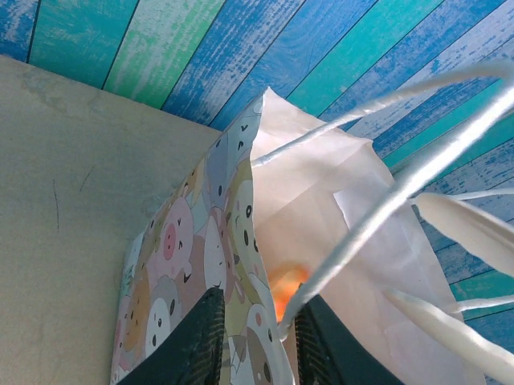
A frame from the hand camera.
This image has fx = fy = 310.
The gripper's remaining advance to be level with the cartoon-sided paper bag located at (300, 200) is 0.19 metres.
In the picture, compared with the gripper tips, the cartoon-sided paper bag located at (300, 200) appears higher.
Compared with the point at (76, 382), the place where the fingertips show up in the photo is higher.
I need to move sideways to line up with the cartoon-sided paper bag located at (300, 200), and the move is 0.04 metres to the right.
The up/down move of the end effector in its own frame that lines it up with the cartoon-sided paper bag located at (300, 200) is 0.07 metres down.
